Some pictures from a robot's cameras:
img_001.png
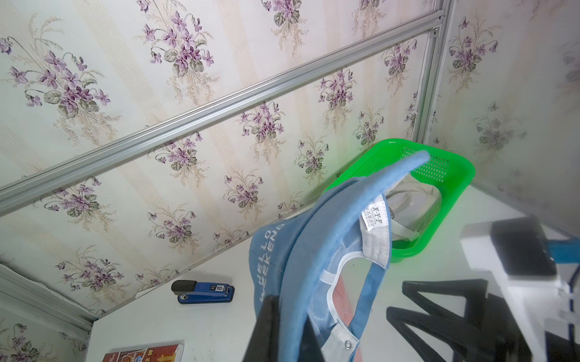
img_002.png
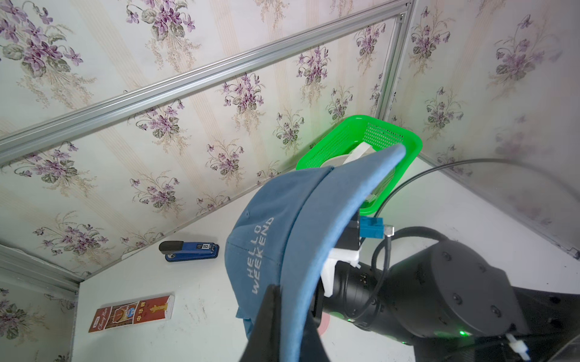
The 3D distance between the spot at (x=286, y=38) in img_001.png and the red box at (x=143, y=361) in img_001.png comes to 30 in.
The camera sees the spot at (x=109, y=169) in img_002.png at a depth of 20 in.
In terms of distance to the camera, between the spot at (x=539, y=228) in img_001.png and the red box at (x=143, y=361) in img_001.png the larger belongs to the red box at (x=143, y=361) in img_001.png.
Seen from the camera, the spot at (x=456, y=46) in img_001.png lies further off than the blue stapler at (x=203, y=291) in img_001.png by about 4 in.
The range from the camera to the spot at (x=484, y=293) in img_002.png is 6 in.
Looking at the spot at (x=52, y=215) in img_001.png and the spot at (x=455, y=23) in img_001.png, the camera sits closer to the spot at (x=52, y=215) in img_001.png.
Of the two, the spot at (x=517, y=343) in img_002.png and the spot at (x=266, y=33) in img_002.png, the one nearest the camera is the spot at (x=517, y=343) in img_002.png.
